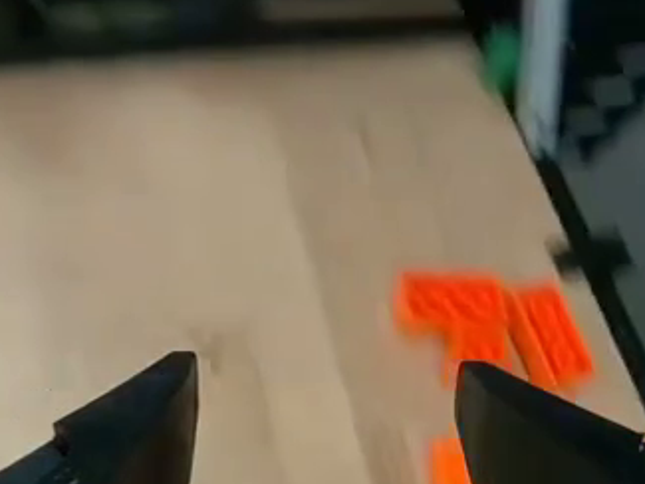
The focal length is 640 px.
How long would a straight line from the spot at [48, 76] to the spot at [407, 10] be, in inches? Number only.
10.8
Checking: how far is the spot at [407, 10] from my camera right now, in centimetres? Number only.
51.5
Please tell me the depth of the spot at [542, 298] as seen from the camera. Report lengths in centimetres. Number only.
40.8
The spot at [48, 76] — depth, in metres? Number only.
0.427
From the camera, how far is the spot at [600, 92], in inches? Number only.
20.6
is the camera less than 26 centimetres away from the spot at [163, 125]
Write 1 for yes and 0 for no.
0
